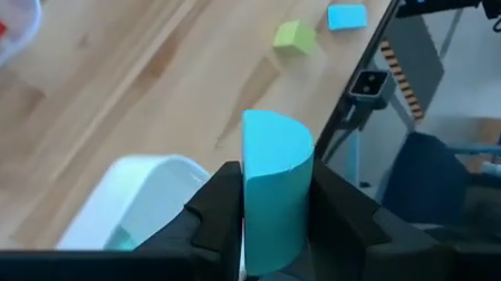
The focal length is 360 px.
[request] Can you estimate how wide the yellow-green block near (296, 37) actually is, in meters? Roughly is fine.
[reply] Just about 0.04 m.
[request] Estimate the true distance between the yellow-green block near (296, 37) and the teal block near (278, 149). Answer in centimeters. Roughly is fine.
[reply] 31 cm
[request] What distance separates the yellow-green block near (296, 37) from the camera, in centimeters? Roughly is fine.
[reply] 38 cm, roughly.
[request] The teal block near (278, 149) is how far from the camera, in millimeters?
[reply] Roughly 97 mm.
